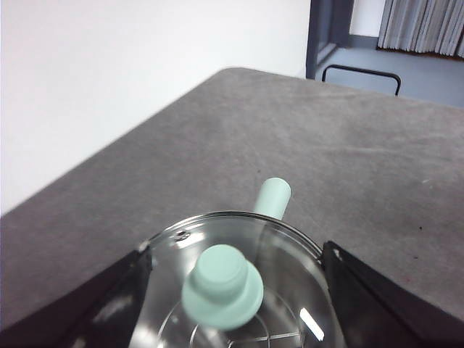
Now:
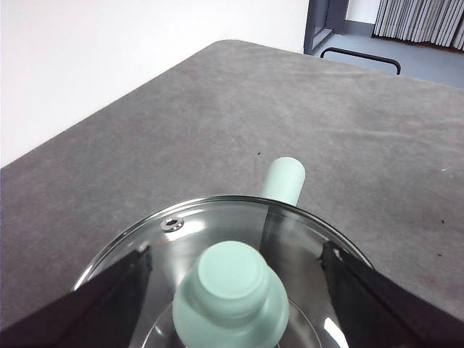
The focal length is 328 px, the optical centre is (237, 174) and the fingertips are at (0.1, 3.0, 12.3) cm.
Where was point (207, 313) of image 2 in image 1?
[204, 293]
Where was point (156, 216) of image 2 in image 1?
[170, 229]
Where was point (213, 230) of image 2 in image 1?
[213, 238]
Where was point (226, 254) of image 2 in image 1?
[217, 252]
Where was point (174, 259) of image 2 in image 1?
[184, 262]
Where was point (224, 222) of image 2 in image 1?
[222, 232]
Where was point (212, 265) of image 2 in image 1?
[207, 260]
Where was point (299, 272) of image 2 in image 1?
[281, 269]
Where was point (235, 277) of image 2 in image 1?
[223, 268]
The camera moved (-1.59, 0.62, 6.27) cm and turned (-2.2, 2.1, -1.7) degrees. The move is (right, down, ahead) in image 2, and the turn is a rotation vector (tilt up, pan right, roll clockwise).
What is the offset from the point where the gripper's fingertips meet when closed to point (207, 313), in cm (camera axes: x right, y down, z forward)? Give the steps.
Match in image 1: (204, 293)
Lens distortion: small
Without the rotation = (204, 293) rotated by (2.2, -2.1, 1.7) degrees = (189, 278)
Parallax in y = 278 - 313 = -35 px
Pixels from centre = 278 - 174 = 104 px
Depth = (focal length · move down - pixels from centre · move ahead) / parallax = (328 · 0.62 - 104 · 6.27) / (-35) = (203.36 - 652.08) / (-35) = -448.72 / (-35) = 12.8 cm
Right of the camera = (x - centre x) · depth / focal length = (207 - 237) · 12.8 / 328 = -1.2 cm
Down from the camera = (y - centre y) · depth / focal length = (313 - 174) · 12.8 / 328 = 5.4 cm
Offset = (right, down, depth) - fingertips = (-1.2, 5.4, 12.8) - (0.1, 3.0, 12.3) = (-1.3, 2.4, 0.5) cm
Is that point where the fingertips would close? no
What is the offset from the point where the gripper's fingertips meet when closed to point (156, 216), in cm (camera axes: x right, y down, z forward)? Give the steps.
Match in image 1: (170, 229)
Lens distortion: small
Without the rotation = (170, 229) rotated by (2.2, -2.1, 1.7) degrees = (156, 214)
Parallax in y = 214 - 216 = -2 px, too small to triangulate
Depth by eye ≈ 20.5 cm
Right of the camera = (x - centre x) · depth / focal length = (156 - 237) · 20.5 / 328 = -5.1 cm
Down from the camera = (y - centre y) · depth / focal length = (216 - 174) · 20.5 / 328 = 2.6 cm
Offset = (right, down, depth) - fingertips = (-5.1, 2.6, 20.5) - (0.1, 3.0, 12.3) = (-5.2, -0.4, 8.2) cm
Is that point where the fingertips would close? no
